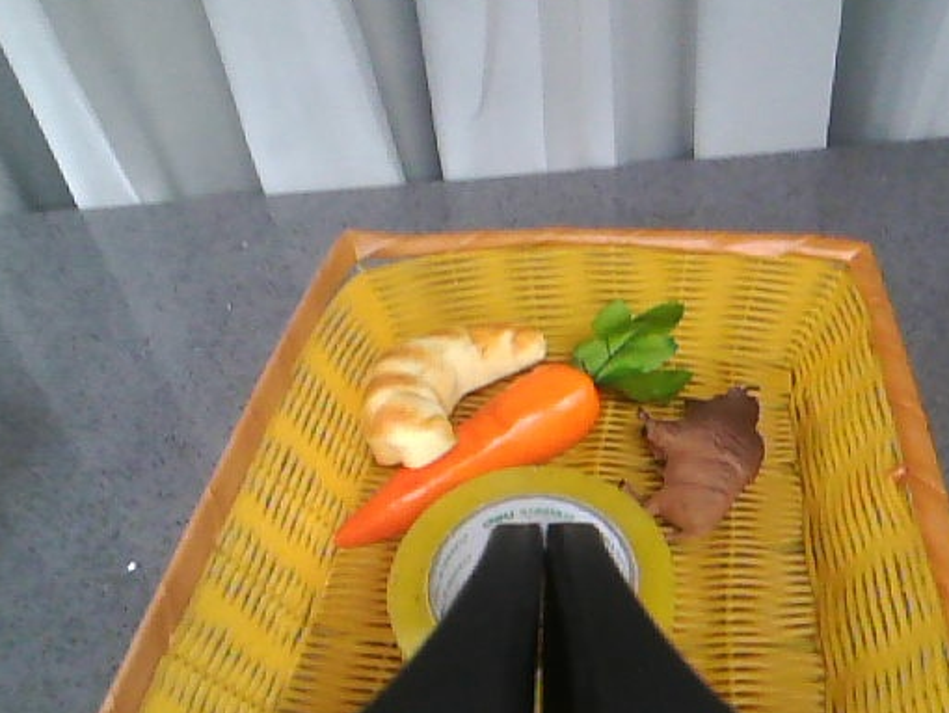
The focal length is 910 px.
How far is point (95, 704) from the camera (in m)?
0.388
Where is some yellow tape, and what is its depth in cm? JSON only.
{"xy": [440, 551], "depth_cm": 36.9}
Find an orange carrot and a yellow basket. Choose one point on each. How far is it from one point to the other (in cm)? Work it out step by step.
Orange carrot: at (546, 412), depth: about 43.6 cm
Yellow basket: at (828, 617), depth: about 38.0 cm
Difference across the image: about 14.2 cm
Depth difference = 43.6 - 38.0 = 5.6 cm
Straight-line distance = sqrt(difference across the image^2 + depth difference^2) = sqrt(14.2^2 + 5.6^2) = 15.3 cm
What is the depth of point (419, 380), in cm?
43.1
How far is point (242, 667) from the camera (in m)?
0.356
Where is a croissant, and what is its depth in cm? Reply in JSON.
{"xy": [423, 378], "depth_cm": 43.5}
